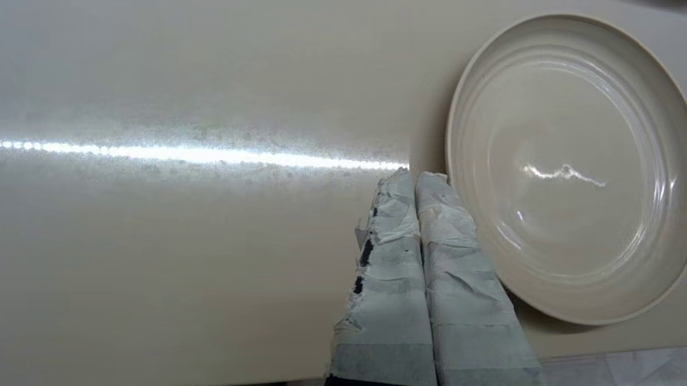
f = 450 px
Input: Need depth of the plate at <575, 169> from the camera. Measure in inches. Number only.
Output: 11.2
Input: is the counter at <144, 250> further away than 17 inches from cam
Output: No
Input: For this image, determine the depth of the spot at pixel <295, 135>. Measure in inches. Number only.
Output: 9.8
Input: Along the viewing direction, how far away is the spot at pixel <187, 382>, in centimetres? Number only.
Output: 22.0
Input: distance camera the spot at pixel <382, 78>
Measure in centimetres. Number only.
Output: 26.5
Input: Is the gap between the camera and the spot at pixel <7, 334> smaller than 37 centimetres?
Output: Yes
